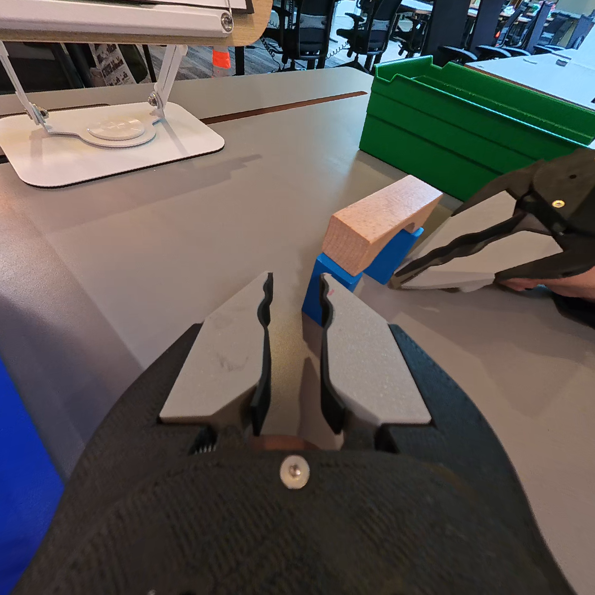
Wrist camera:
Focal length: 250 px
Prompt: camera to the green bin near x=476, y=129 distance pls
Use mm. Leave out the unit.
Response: 298

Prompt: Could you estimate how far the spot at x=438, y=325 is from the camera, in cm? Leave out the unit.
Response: 22.2

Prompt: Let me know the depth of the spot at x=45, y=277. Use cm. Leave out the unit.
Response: 19.1

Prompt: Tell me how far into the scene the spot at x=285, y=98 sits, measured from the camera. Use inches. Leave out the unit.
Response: 19.6

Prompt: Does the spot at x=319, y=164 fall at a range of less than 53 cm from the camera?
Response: yes

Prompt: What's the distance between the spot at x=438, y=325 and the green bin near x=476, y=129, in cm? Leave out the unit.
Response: 25.5

